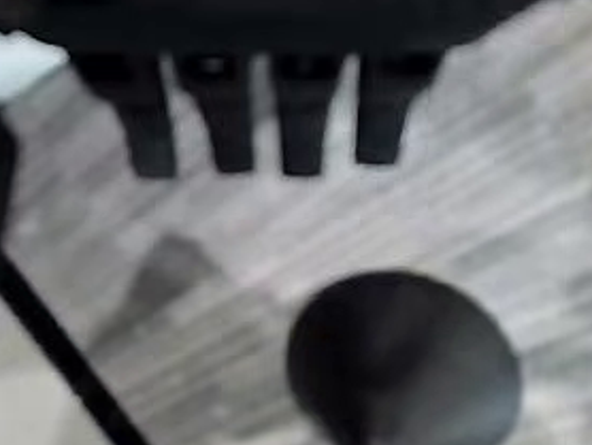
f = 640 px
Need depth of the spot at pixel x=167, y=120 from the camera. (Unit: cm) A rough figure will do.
15 centimeters
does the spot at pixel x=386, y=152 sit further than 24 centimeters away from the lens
Nope
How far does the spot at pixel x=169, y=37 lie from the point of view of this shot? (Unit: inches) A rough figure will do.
3 inches
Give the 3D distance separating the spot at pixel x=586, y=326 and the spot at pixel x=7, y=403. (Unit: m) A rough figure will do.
0.60 meters
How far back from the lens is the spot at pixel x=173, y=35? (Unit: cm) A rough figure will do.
8 centimeters
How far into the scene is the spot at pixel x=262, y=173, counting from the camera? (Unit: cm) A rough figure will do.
65 centimeters
